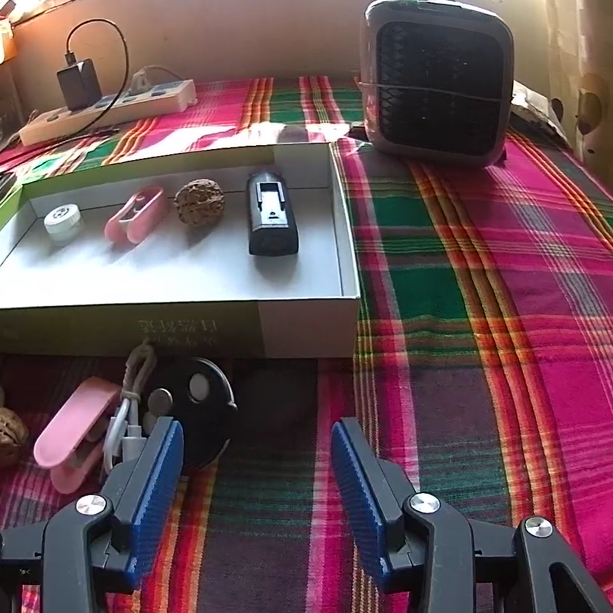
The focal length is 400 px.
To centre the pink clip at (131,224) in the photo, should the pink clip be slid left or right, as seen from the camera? Right.
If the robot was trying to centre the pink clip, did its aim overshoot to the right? Yes.
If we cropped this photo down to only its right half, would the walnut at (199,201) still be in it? No.
